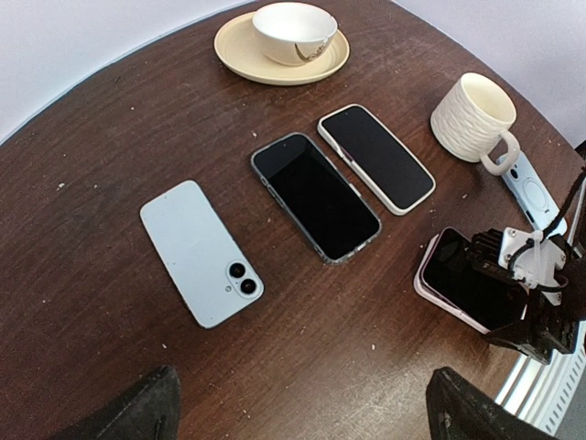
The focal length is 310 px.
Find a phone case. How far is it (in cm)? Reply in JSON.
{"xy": [196, 247], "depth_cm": 28.4}
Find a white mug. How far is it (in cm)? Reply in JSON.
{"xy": [474, 116], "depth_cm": 31.5}
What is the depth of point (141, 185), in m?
0.31
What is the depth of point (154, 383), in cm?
7.8
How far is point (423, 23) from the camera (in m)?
0.54
